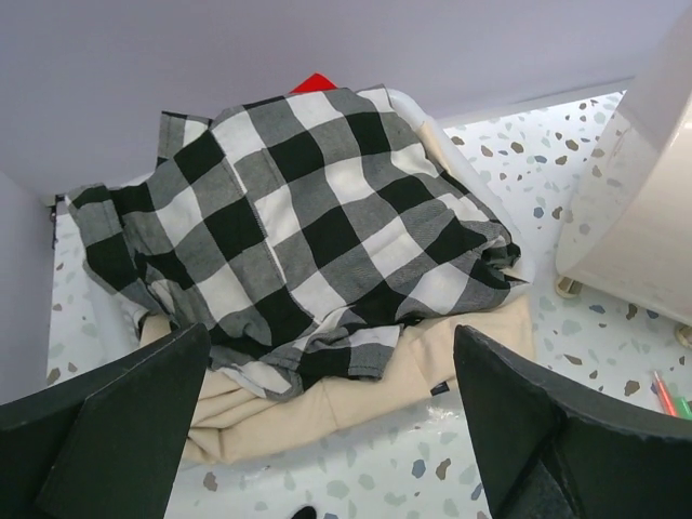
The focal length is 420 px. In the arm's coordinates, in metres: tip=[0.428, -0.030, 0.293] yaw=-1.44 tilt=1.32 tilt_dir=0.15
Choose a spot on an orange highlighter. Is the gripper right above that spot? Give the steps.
Orange highlighter: pixel (666, 402)
Going straight down, the gripper lands at: (350, 404)
Error right in the image ≈ 0.293 m
Error up in the image ≈ 0.018 m
Image right, in the arm's axes = (cos(yaw), sin(yaw)) = (cos(-1.44), sin(-1.44)) = (0.130, -0.991)
Image up, in the arm's axes = (-sin(yaw), cos(yaw)) = (0.991, 0.130)
Move = error right × image right + error up × image up = 0.293 × (0.130, -0.991) + 0.018 × (0.991, 0.130) = (0.056, -0.288) m
Target = tip + move = (0.428, -0.030) + (0.056, -0.288) = (0.484, -0.318) m
Distance to move = √(0.056² + (-0.288)²) = 0.293 m
Lined up (within 0.02 m)? 0.293 ≥ 0.02, so no
